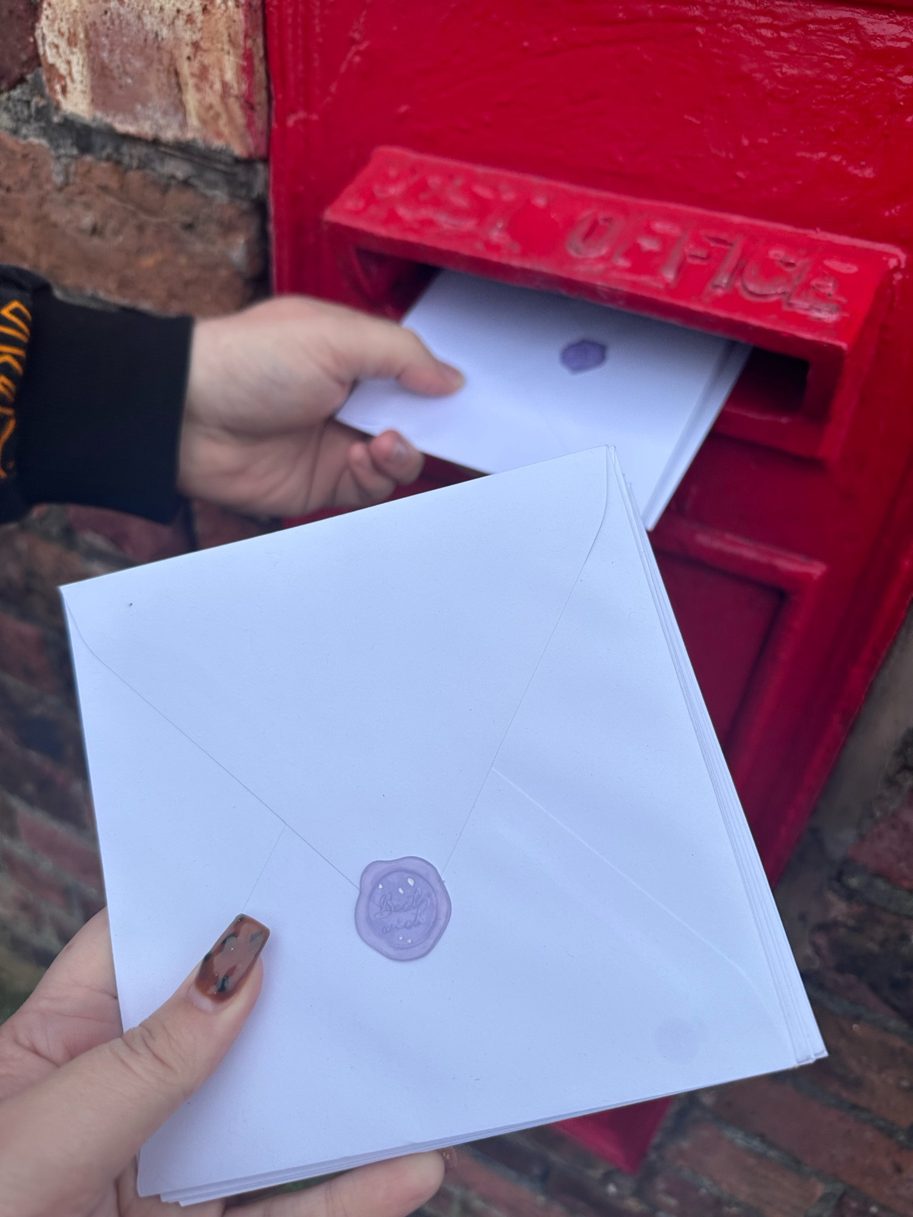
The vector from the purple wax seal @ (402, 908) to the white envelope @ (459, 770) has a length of 3.7 cm.
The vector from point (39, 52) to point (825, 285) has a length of 24.3 cm.
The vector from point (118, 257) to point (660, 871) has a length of 25.6 cm.
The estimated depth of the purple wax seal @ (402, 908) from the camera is 30.0 cm.
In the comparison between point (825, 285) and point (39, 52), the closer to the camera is point (825, 285).
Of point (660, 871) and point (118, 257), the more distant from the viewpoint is point (118, 257).
